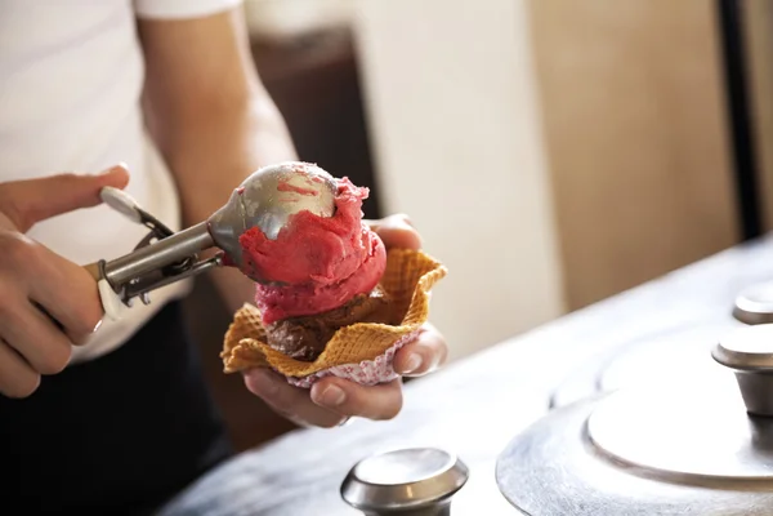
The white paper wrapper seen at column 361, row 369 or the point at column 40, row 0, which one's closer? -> the white paper wrapper seen at column 361, row 369
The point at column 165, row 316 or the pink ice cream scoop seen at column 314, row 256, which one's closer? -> the pink ice cream scoop seen at column 314, row 256
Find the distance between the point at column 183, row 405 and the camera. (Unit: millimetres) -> about 1095 millimetres
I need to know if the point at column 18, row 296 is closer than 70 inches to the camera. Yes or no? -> yes
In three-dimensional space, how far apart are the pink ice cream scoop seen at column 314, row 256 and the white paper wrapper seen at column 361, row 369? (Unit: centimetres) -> about 7.5 centimetres
